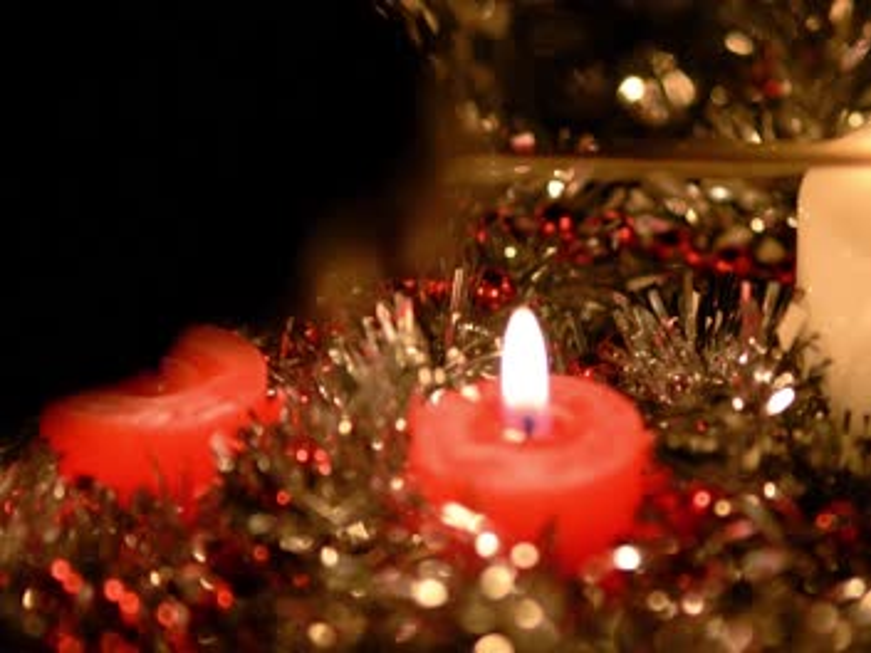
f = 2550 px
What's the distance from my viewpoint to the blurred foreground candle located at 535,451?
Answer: 18.5 inches
